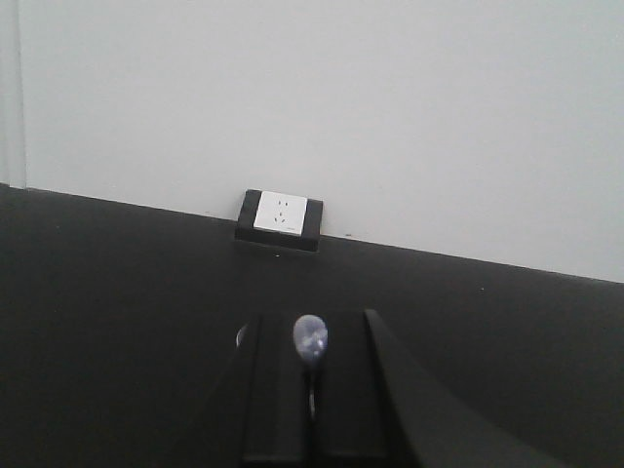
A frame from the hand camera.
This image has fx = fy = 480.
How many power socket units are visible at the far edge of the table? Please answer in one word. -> One
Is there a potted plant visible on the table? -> No, there is not.
Compare the depth of the point at (577, 319) and the point at (17, 99). Which is farther? -> The point at (17, 99).
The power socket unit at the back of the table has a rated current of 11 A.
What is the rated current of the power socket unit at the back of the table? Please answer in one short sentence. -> The rated current of the power socket unit is 11 A.
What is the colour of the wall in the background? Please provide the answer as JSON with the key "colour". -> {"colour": "white"}
Figure out whether the point at (448, 146) or the spot located at (310, 337) is nearer the camera. -> The spot located at (310, 337).
